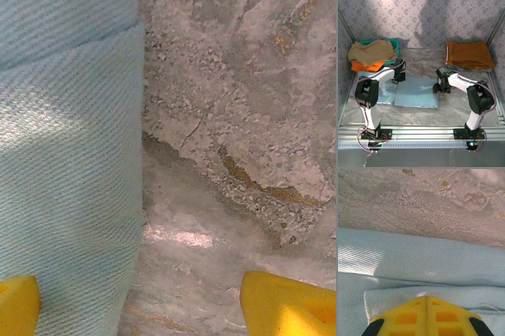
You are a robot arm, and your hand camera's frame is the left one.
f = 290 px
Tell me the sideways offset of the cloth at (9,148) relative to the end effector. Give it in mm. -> left: 38mm
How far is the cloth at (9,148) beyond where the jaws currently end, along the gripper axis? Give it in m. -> 0.012m
